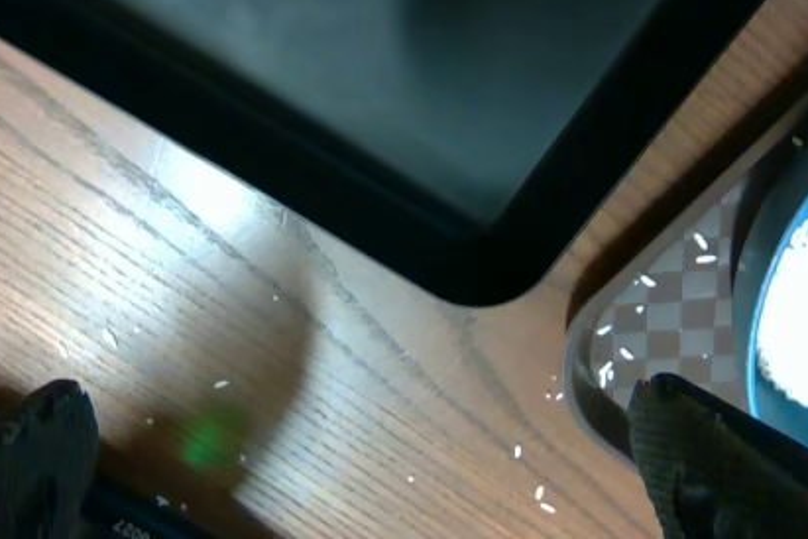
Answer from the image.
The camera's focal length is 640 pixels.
- wrist cam: the black tray at (415, 16) above or below the jaws' center line, how far
- 29 millimetres up
- Is the black tray at (415, 16) positioned to the left or right of the gripper in this frame?
- right
- How far forward until the jaws are level with the black tray at (415, 16)?
- 148 millimetres
